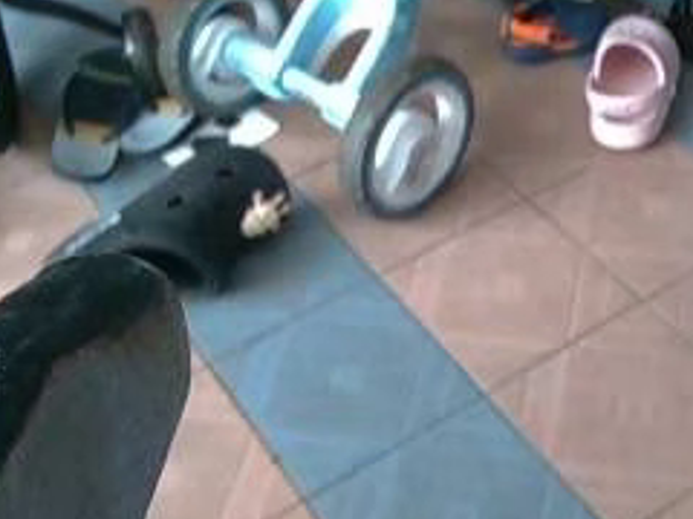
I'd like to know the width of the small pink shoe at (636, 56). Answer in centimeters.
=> 10.0 cm.
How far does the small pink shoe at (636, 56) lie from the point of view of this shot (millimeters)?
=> 1349 mm.
